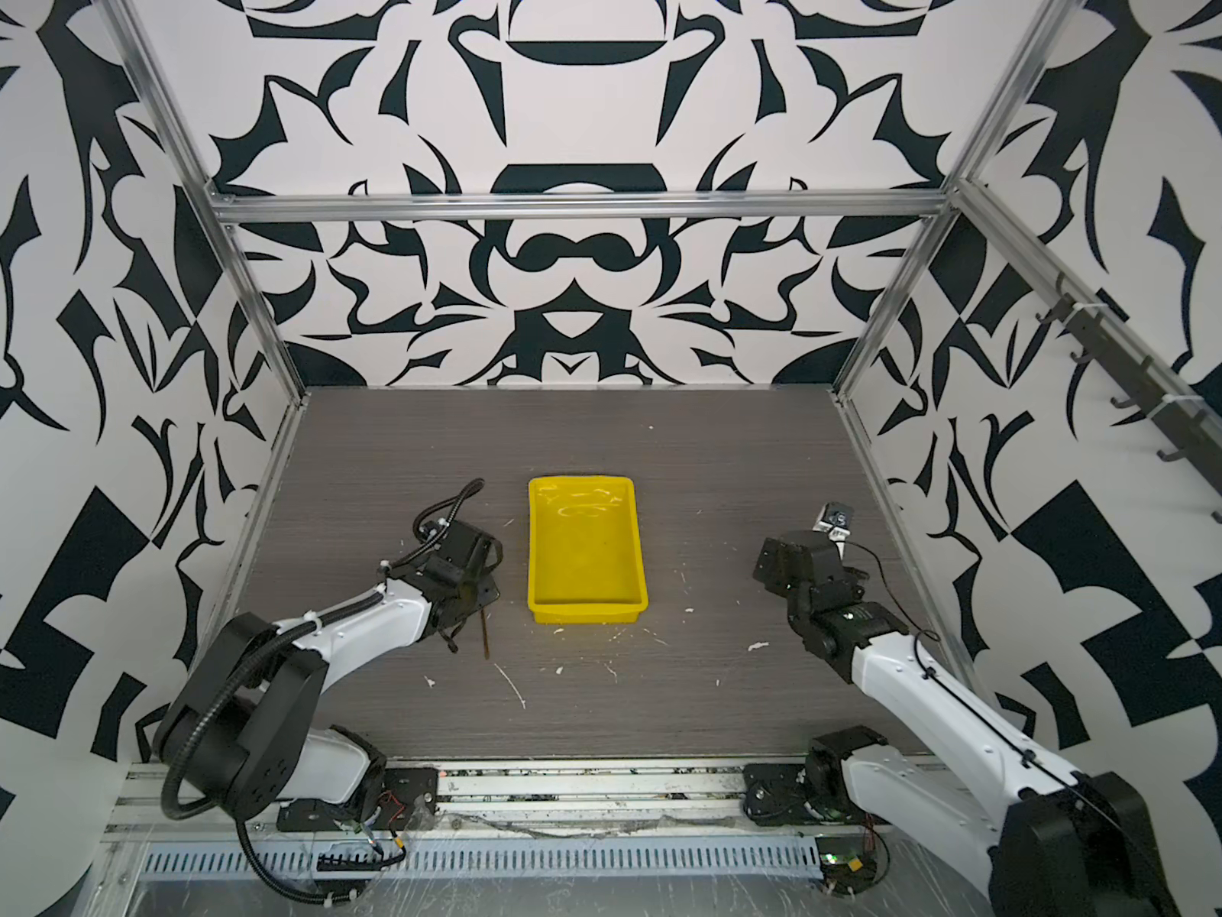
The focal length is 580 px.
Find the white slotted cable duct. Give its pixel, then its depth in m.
(667, 855), 0.717 m
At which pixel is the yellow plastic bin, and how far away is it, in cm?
(586, 561), 97.1 cm
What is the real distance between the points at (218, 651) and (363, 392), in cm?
87.1
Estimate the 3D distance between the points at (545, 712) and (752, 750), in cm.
28.8
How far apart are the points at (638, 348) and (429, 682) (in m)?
0.756
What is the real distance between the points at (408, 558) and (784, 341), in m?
0.891
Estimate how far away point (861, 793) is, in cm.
62.8
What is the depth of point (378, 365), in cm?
123.7
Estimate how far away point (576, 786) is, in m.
0.767
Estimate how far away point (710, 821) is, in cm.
73.9
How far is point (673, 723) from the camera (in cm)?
81.8
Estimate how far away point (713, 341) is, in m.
1.195
